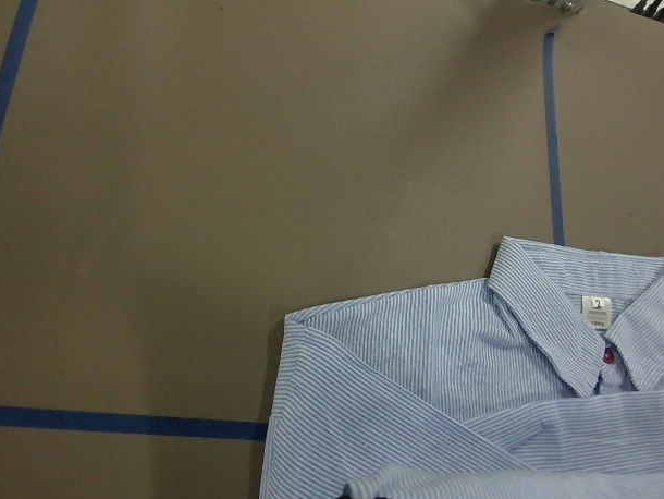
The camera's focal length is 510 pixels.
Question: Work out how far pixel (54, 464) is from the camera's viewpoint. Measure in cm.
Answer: 26.2 centimetres from the camera.

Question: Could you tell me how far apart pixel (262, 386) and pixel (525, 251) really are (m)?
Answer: Roughly 0.212 metres in a straight line.

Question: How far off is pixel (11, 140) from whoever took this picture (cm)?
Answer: The camera is 29.9 centimetres from pixel (11, 140).

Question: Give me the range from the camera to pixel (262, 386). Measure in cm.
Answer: Roughly 30.3 centimetres from the viewpoint.

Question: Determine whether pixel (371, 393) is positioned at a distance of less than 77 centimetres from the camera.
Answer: yes

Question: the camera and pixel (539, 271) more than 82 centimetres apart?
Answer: no

